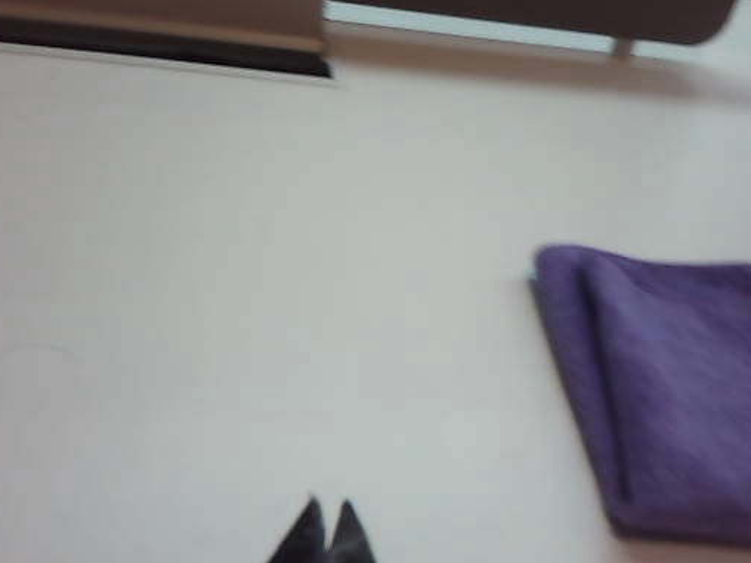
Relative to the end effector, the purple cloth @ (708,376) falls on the right.
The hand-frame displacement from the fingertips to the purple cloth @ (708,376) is 5.8 inches to the right, 4.4 inches down and 6.9 inches forward.
